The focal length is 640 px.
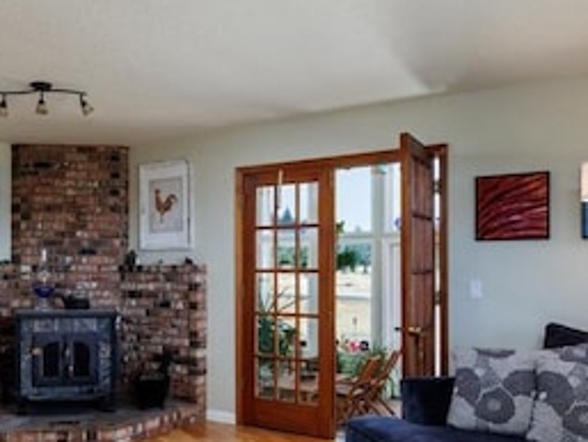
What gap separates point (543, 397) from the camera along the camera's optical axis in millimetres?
2891

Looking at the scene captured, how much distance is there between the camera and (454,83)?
4098 mm

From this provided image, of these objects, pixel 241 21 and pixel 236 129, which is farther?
pixel 236 129

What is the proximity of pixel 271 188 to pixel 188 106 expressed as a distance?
1.06 m

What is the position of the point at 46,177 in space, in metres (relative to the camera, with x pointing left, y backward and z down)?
(2.15, -5.25, -0.38)

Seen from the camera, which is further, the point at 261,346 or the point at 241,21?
the point at 261,346

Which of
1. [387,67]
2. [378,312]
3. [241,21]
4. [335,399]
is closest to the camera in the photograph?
[241,21]

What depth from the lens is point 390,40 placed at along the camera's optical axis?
3.28 m

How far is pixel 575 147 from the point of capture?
4.03m

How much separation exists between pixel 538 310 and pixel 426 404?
1.25 metres

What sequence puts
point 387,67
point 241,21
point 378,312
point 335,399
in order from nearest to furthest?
point 241,21 < point 387,67 < point 335,399 < point 378,312

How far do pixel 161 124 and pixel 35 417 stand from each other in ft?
7.87

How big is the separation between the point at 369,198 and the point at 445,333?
2.59m

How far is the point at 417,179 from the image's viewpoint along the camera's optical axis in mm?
3726

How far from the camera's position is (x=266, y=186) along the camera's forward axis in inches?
201

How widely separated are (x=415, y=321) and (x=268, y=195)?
6.24ft

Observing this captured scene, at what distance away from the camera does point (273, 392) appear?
495 centimetres

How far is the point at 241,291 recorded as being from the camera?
507cm

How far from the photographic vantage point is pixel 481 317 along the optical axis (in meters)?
4.19

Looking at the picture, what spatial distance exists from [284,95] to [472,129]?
46.9 inches

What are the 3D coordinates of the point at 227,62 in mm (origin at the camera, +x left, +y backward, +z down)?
(381, -3480, -843)

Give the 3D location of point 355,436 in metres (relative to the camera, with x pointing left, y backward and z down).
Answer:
(-0.27, -3.03, 1.02)

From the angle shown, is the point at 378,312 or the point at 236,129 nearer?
the point at 236,129
